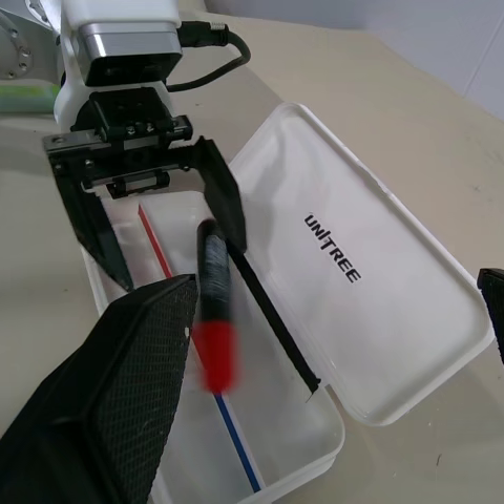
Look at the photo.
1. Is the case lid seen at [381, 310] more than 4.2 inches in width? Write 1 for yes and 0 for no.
0
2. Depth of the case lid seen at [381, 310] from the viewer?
Around 7.4 inches.
